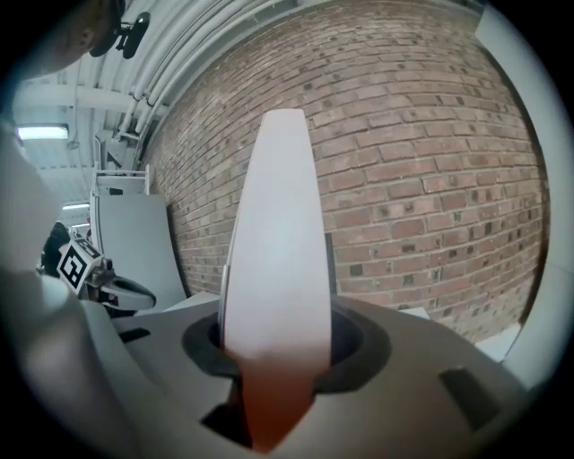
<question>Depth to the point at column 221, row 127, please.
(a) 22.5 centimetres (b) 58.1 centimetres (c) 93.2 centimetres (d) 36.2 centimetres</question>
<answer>b</answer>
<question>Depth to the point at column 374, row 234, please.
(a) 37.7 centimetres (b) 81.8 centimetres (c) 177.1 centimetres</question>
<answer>a</answer>
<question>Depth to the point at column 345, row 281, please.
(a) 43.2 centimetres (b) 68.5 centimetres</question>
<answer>a</answer>
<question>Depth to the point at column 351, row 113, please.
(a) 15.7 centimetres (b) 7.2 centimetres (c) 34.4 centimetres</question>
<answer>c</answer>
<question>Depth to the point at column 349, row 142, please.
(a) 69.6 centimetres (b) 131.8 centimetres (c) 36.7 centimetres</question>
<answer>c</answer>
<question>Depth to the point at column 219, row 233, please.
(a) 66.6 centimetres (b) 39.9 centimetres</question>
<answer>a</answer>
